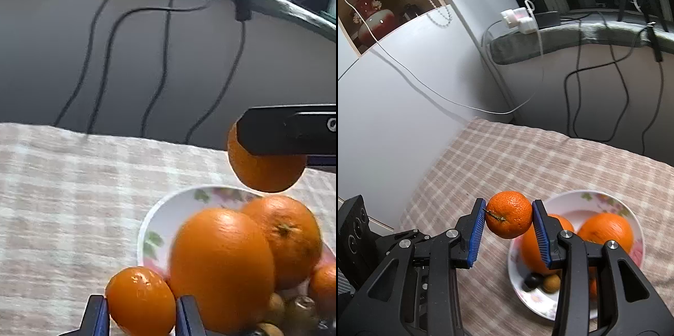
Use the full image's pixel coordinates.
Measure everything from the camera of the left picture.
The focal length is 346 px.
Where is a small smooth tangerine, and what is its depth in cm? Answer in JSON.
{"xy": [141, 304], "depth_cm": 11.2}
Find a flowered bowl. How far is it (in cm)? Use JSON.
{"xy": [155, 226], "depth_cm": 23.4}
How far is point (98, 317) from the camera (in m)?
0.106
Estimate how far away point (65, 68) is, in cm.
42.9
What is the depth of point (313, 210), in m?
0.360
